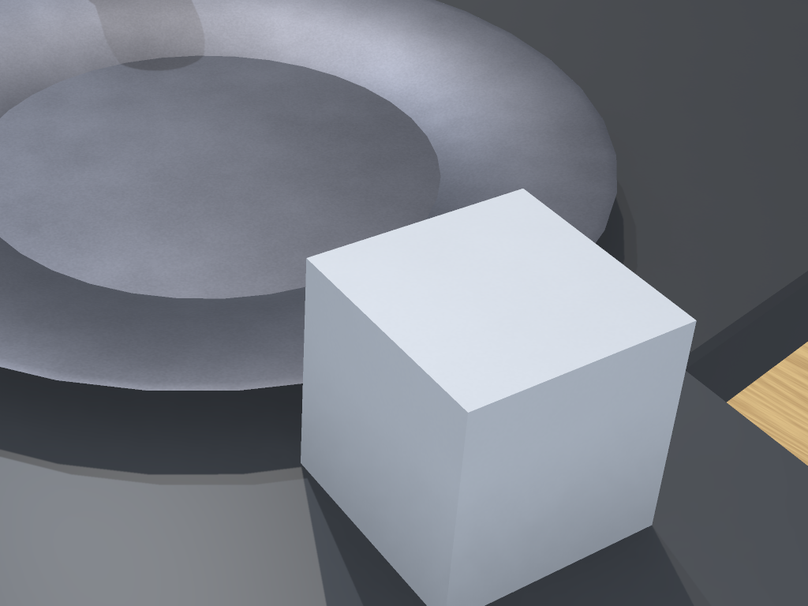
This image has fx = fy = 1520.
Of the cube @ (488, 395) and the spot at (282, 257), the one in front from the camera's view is the cube @ (488, 395).
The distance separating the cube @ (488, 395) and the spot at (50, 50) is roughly 26 centimeters.
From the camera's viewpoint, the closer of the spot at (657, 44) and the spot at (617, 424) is the spot at (617, 424).
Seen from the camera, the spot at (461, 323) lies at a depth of 30 centimeters.
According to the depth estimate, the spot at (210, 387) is 34 centimeters from the camera.
